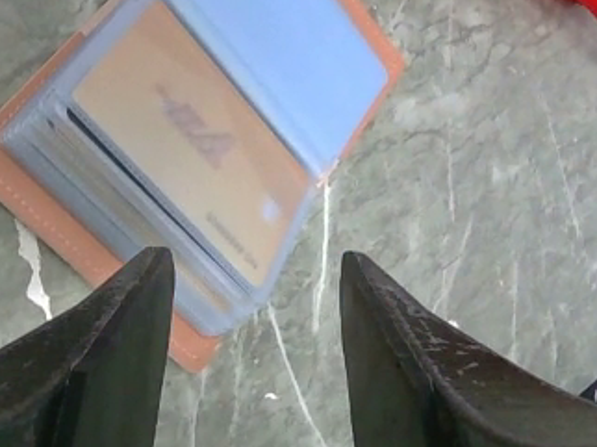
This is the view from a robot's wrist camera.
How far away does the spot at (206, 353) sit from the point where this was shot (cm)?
Approximately 24.7 cm.
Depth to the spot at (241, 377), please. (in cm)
Looks like 26.4 cm.
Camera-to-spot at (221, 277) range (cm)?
Somewhere near 22.9 cm.
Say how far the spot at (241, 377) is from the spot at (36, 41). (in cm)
~13.5 cm
